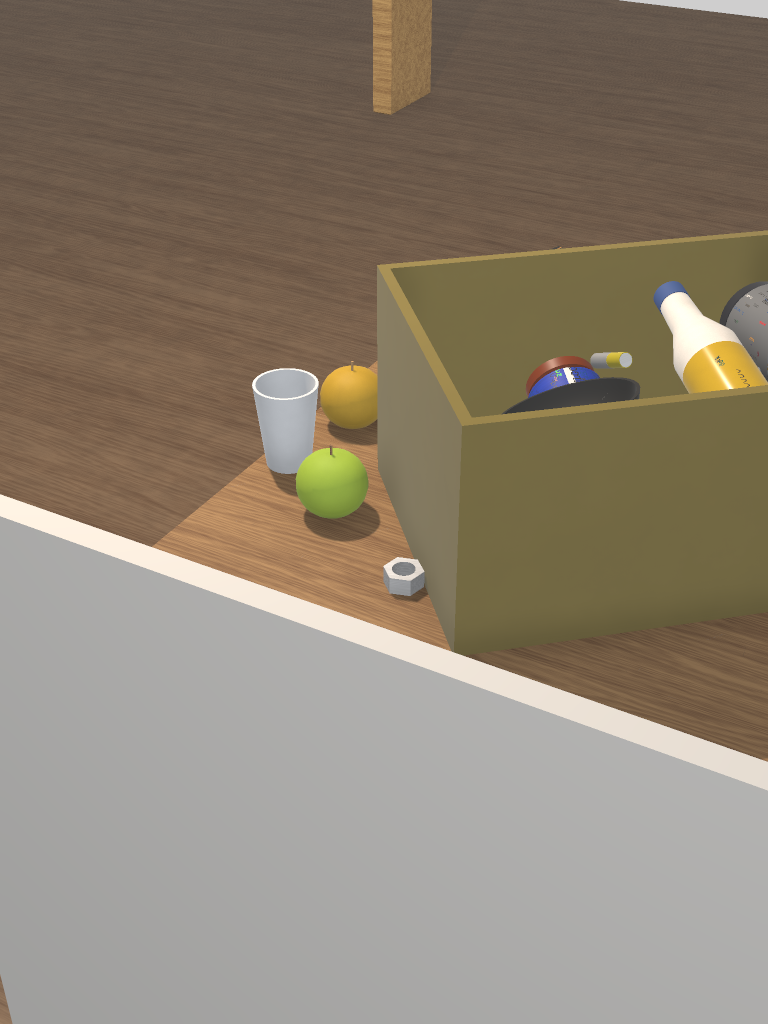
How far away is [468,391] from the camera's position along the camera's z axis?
1.310 m

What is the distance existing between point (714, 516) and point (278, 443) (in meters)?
0.445

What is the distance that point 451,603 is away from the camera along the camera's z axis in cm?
108.9

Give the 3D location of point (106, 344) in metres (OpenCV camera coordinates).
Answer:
(-0.609, -0.368, 2.939)

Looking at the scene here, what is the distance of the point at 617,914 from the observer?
77.4cm

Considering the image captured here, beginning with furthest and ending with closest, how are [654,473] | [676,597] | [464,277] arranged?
[464,277] → [676,597] → [654,473]

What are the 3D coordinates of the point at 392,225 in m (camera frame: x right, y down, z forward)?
(0.022, -0.751, 3.510)

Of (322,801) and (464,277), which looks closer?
(322,801)

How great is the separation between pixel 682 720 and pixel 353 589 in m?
0.309

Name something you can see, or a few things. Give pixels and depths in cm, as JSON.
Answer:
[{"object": "cup", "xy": [286, 416], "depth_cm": 129.6}, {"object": "nut", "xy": [403, 576], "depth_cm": 116.9}]

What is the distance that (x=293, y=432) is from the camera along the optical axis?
130.9 centimetres

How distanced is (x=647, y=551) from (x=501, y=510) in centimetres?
13.9

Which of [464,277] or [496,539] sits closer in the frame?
[496,539]

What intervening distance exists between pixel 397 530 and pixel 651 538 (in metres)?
0.270

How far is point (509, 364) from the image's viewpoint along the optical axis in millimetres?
1303

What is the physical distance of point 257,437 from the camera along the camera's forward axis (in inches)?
102.59

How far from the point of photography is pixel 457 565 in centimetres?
105.3

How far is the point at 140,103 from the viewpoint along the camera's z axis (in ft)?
14.405
